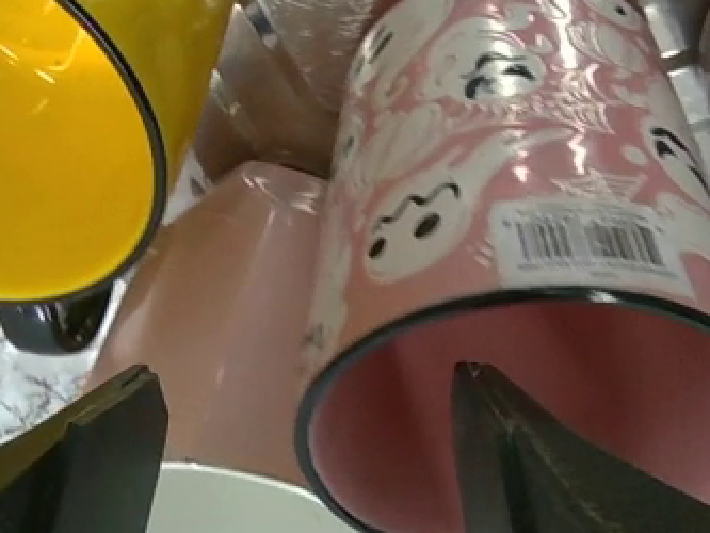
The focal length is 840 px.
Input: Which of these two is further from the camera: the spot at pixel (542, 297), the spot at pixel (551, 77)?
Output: That's the spot at pixel (551, 77).
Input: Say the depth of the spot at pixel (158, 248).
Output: About 22.9 centimetres.
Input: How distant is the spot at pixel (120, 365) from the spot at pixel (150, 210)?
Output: My estimate is 5.7 centimetres.
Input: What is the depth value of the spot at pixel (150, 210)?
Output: 15.9 centimetres, roughly.
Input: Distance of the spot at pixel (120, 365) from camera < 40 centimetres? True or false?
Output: true
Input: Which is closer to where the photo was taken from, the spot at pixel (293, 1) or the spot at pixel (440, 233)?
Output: The spot at pixel (440, 233), it seems.
